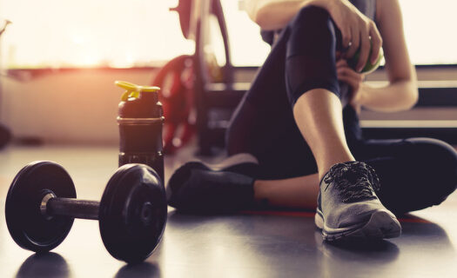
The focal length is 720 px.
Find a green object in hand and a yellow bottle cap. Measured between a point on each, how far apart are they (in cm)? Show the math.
Green object in hand: pixel (368, 63), depth ≈ 153.9 cm
Yellow bottle cap: pixel (134, 89), depth ≈ 144.7 cm
Difference across the image ≈ 49.3 cm
Depth difference = 153.9 − 144.7 = 9.2 cm
Straight-line distance = √(difference across the image² + depth difference²) = √(49.3² + 9.2²) = 50.2 cm
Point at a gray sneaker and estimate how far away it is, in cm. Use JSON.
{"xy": [352, 205], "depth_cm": 129.6}
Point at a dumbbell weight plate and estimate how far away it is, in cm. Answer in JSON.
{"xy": [132, 213], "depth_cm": 118.5}
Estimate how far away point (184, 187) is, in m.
1.663
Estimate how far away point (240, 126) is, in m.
1.779
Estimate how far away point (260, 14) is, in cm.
168.7
